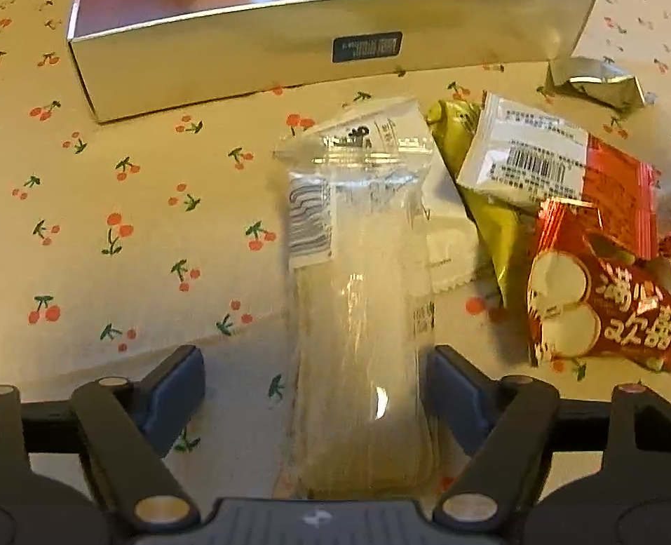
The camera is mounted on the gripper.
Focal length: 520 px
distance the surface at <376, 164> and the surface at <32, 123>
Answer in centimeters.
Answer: 15.0 centimeters
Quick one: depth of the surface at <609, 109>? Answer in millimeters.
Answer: 208 millimeters
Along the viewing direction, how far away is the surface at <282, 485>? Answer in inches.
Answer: 5.0 inches
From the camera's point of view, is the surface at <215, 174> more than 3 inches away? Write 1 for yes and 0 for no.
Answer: 1
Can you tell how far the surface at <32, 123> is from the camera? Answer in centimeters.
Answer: 19.2 centimeters
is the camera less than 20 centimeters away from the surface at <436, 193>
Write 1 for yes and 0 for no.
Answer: 1
